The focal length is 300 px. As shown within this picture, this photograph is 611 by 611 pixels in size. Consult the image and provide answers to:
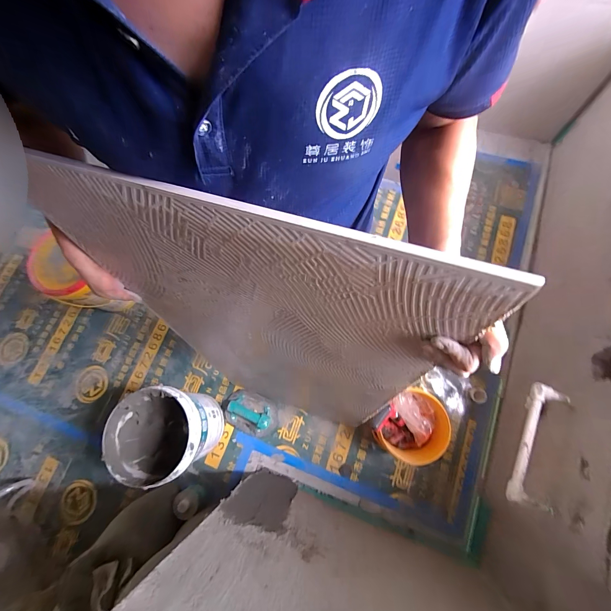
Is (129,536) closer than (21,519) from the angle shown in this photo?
Yes

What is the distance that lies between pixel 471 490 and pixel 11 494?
191.6cm

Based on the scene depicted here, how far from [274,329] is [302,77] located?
37.0 centimetres

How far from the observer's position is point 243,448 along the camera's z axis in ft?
4.254

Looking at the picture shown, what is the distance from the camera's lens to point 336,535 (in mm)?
910

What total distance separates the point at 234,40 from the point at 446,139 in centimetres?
28.2

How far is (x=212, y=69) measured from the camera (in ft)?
0.590

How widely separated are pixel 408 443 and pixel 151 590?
97.7cm

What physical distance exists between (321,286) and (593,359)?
101.1 cm

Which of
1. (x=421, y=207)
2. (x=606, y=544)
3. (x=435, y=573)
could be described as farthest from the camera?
(x=435, y=573)

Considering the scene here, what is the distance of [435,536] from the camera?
1155mm

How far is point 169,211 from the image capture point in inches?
11.89

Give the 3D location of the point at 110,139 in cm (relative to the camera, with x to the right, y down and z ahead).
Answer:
(-15.3, -13.0, 23.9)

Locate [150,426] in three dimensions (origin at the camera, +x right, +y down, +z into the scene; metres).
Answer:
(-0.628, 0.490, 1.233)

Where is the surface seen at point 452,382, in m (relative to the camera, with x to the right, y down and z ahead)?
(0.635, 0.333, 1.314)

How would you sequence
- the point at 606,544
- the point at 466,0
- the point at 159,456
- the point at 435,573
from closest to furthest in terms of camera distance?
the point at 466,0
the point at 606,544
the point at 435,573
the point at 159,456

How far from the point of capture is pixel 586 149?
1212 mm

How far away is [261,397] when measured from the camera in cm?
133.7

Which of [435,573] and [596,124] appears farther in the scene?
[596,124]

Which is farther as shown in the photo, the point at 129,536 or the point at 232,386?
the point at 232,386

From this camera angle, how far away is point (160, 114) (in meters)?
0.210

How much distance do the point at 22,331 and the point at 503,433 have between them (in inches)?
91.43

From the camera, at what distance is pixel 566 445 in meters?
0.850
